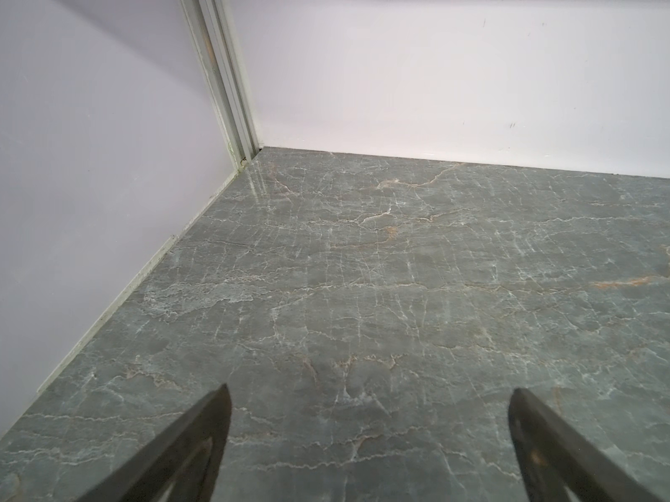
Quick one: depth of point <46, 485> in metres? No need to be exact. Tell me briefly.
I'd estimate 0.18 m.
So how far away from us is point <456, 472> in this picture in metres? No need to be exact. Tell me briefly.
0.16 m, roughly.
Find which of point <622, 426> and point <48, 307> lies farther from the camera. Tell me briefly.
Point <48, 307> lies farther out.
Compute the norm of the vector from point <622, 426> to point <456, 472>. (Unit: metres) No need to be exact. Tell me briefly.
Just about 0.11 m.
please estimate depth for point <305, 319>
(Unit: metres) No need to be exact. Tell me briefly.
That's 0.24 m.
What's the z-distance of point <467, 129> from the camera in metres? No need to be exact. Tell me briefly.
I'd say 0.38 m.
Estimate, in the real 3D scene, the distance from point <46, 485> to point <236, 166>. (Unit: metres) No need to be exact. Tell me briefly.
Somewhere around 0.37 m.
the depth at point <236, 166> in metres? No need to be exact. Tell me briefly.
About 0.46 m from the camera.
